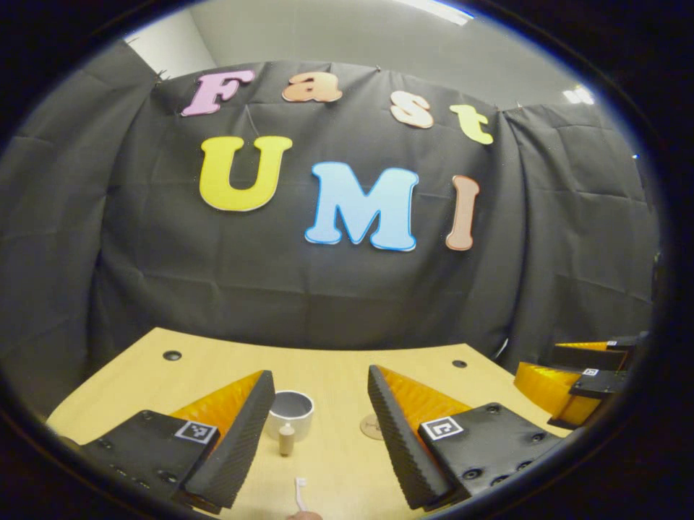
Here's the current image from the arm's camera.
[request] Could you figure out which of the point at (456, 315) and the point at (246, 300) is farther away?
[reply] point at (456, 315)
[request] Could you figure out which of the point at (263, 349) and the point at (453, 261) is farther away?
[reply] point at (453, 261)
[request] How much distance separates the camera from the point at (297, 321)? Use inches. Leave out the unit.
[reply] 29.4
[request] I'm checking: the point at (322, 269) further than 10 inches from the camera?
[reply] yes
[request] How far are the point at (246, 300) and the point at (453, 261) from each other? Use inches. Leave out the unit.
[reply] 30.0
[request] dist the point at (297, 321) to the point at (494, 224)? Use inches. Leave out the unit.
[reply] 35.3
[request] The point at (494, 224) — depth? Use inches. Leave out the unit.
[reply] 32.5
